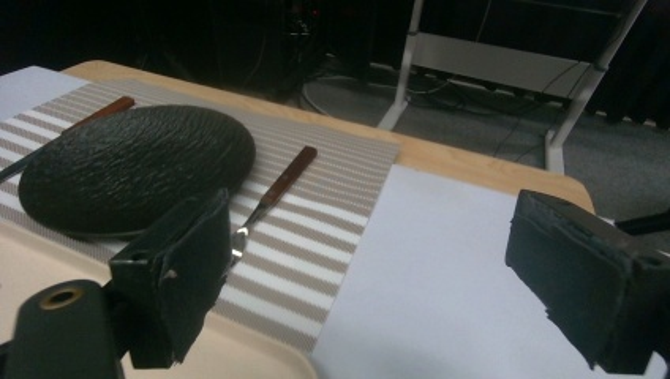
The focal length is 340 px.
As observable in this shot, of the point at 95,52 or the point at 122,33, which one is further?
the point at 122,33

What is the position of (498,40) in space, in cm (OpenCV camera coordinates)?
(82.4, -74.7, 171.3)

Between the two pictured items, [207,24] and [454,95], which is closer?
[207,24]

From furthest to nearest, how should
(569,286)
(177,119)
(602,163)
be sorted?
(602,163), (177,119), (569,286)

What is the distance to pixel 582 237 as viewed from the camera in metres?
0.070

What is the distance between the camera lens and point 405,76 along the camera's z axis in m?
1.632

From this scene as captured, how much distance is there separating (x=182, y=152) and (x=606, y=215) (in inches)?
58.73

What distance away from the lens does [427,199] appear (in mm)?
352

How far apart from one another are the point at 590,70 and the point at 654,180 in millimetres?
580

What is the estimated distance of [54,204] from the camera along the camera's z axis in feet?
0.961

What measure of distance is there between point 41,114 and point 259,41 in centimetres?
119.2

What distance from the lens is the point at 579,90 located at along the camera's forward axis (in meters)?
1.364

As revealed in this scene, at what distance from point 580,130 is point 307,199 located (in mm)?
1906

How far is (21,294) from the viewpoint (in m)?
0.244

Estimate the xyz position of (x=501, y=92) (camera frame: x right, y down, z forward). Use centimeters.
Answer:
(96.3, -55.7, 196.8)

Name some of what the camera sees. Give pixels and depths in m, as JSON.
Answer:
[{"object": "fork", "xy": [272, 190], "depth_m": 0.335}, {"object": "dark round plate", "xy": [135, 166], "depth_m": 0.350}]

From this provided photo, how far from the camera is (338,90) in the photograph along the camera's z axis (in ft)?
6.246

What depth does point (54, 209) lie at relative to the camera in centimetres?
28.7
